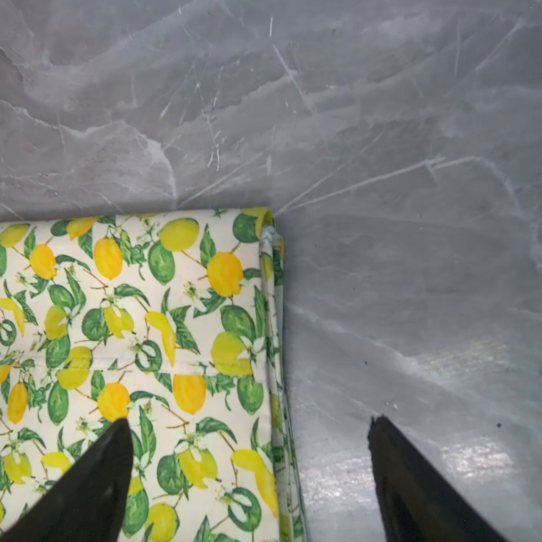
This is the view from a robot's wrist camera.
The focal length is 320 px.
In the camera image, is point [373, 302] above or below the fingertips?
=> above
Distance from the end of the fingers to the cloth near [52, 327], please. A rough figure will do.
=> about 20 centimetres
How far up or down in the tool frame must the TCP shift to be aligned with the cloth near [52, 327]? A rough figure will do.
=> down by 6 centimetres
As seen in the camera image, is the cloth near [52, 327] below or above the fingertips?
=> above
